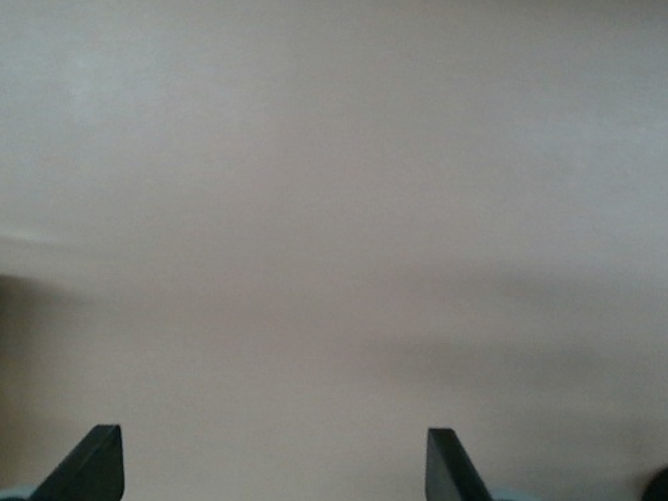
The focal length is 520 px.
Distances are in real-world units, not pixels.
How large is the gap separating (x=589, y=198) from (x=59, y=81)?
528 mm

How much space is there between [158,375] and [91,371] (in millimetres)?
71

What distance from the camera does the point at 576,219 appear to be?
0.519 metres

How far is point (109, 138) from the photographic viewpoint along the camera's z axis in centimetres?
49.5

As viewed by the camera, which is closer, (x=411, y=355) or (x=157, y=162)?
(x=157, y=162)

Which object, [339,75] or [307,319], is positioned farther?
[307,319]

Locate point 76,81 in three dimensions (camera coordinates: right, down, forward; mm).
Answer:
(-247, -163, 485)

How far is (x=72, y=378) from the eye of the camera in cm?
53.6

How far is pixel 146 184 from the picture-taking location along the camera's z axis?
0.504 metres

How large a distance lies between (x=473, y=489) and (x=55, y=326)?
1.711 ft

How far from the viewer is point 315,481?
0.561 meters

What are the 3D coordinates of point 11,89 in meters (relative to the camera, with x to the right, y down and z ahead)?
(-0.312, -0.156, 0.485)

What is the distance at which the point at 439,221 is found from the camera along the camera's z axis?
0.516m

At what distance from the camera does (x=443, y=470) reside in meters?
0.128

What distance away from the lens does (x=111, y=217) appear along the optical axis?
1.668 ft

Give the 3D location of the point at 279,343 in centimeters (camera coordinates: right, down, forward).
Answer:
(-5.7, 9.6, 53.4)

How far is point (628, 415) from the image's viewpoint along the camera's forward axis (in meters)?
0.557

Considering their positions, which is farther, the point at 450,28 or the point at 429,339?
the point at 429,339

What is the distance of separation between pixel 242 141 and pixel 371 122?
12.5cm

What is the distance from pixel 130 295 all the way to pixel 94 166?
0.438 feet

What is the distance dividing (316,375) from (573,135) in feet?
1.143
